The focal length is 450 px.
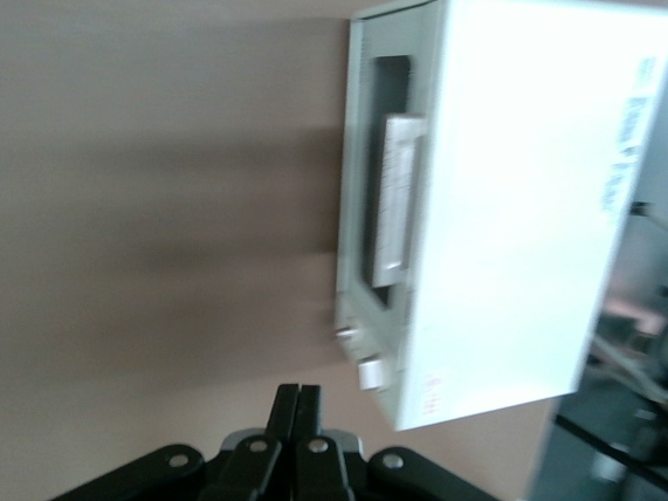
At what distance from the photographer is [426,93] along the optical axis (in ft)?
1.038

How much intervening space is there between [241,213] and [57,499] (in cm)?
42.3

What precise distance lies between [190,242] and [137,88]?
0.536ft

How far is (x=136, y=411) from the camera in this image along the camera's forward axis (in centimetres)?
54.7

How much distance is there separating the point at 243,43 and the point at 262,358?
0.369m

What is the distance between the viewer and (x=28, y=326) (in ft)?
1.541

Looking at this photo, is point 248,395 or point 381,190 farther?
point 248,395

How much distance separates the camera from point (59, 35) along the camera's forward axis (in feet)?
1.280

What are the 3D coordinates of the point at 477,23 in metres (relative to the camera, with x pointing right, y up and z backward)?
(0.094, 0.148, -0.291)

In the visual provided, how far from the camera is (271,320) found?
56.1 cm

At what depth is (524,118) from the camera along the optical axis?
328mm

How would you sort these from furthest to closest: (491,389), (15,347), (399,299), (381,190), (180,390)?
(180,390)
(15,347)
(491,389)
(399,299)
(381,190)

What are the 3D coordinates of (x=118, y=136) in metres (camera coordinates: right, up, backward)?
(-0.208, 0.110, -0.433)

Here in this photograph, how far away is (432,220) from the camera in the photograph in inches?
13.29

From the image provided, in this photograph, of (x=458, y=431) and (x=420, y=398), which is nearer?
(x=420, y=398)

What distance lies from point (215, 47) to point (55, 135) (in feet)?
0.559

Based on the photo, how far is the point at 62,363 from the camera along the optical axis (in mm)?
496

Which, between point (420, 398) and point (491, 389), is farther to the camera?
point (491, 389)

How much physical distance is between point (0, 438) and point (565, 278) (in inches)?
24.46

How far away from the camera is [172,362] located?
539mm

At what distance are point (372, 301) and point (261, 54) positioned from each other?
0.884 feet

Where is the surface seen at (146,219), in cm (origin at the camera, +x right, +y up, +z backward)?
(-19.5, 3.2, -46.9)

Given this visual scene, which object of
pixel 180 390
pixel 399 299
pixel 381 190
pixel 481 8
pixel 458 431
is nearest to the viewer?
pixel 481 8
